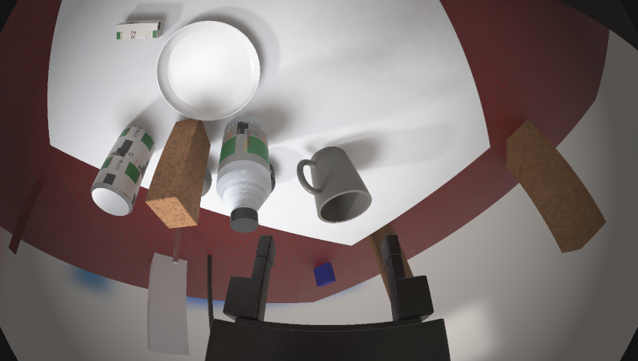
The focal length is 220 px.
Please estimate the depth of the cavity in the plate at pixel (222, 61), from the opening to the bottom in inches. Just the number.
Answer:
0.5
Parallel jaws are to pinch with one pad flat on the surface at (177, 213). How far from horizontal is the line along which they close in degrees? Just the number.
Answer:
90
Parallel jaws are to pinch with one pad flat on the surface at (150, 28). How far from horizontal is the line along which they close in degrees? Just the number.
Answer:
90
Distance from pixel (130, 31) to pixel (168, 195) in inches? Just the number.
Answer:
7.7
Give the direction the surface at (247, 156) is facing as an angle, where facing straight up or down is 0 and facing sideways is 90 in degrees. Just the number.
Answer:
90
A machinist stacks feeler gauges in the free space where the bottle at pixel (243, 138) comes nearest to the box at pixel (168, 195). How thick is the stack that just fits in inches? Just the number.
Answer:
1.0
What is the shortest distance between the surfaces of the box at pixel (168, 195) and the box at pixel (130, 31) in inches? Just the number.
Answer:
5.0
